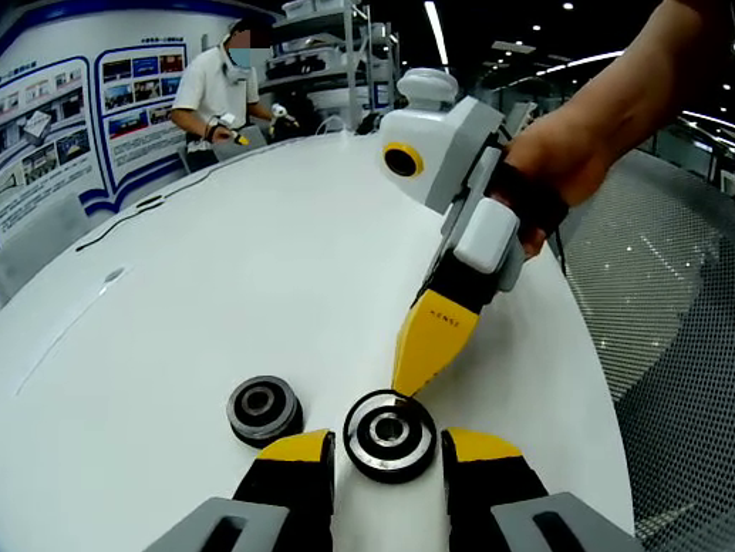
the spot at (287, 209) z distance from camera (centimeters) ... 46.8
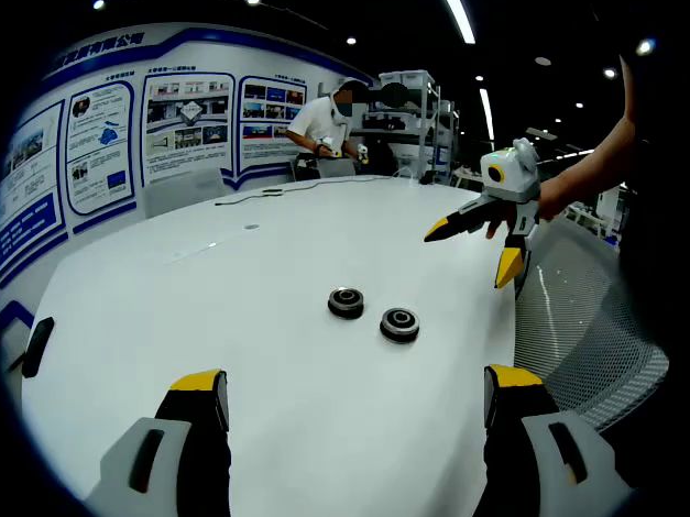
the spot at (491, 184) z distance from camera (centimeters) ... 25.8
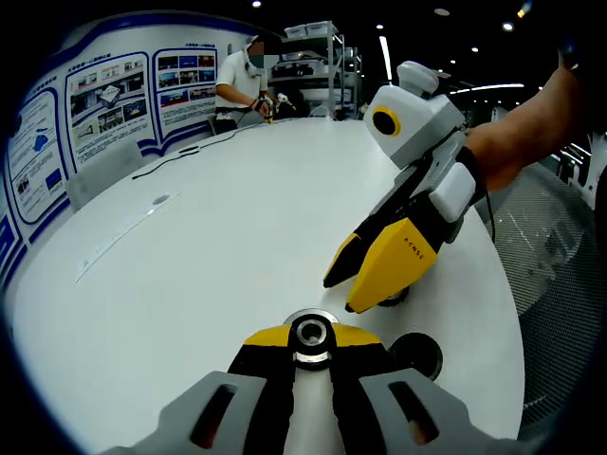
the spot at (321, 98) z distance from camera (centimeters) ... 210.2
